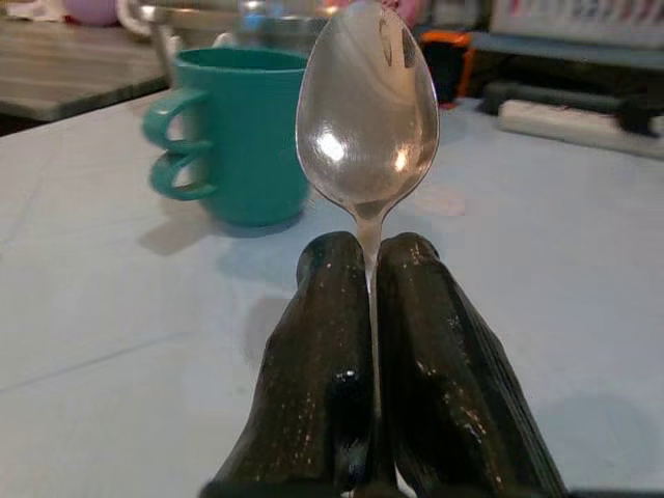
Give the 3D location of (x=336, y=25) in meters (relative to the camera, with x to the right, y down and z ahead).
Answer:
(0.002, -0.064, 0.125)

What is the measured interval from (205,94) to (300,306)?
0.532ft

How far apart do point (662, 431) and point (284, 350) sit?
170mm

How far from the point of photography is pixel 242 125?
0.20m

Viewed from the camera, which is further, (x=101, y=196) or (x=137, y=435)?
(x=101, y=196)

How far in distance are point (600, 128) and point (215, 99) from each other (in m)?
0.42

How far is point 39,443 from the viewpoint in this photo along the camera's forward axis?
13.7 cm

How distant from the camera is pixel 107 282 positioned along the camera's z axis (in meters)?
0.21

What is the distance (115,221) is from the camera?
0.854ft

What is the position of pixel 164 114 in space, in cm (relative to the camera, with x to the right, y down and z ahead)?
(-7.5, -5.6, 18.8)

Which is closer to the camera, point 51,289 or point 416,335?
point 416,335

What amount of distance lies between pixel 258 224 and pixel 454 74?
0.39 metres

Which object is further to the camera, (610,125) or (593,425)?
(610,125)

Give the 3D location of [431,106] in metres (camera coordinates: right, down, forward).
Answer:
(0.028, -0.038, 0.119)

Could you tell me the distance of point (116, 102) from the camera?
52.9cm

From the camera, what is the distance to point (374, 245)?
112 mm

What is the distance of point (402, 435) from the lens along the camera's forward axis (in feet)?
0.21

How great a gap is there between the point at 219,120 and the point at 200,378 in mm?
119

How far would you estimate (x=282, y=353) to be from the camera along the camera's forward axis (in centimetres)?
6.3

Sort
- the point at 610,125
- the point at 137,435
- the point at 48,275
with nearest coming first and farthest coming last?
1. the point at 137,435
2. the point at 48,275
3. the point at 610,125

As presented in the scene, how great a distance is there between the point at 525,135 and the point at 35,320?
486mm

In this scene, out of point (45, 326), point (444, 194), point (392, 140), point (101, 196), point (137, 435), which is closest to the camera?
point (392, 140)

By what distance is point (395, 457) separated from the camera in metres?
0.07
